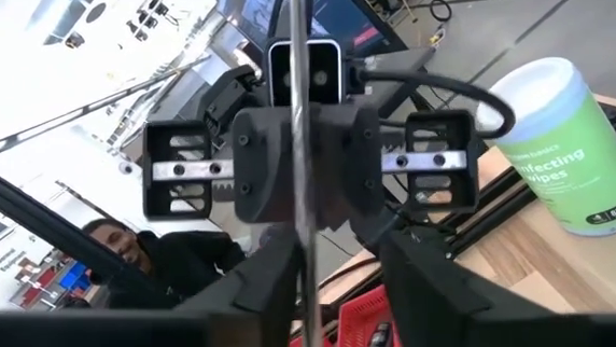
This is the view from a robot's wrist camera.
[INFO] the spot at (86, 186) depth: 3.46 m
[INFO] depth reading for the spot at (117, 70): 3.76 m
[INFO] the spot at (1, 123) observed depth: 3.20 m
[INFO] the spot at (470, 175) depth from viewpoint: 0.19 m
[INFO] the spot at (391, 241) depth estimate: 0.10 m
[INFO] depth to the spot at (198, 36): 3.92 m
[INFO] depth reading for the spot at (197, 8): 3.90 m
[INFO] the spot at (391, 241) ↔ the spot at (86, 186) distance: 4.04 m
